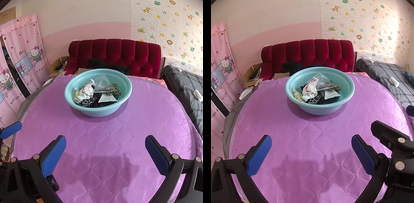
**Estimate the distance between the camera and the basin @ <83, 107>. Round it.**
About 30 cm from the camera.

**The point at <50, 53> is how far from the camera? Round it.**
Around 137 cm.

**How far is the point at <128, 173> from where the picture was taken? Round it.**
About 22 cm from the camera.

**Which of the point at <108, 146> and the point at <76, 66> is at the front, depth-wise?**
The point at <108, 146> is closer.

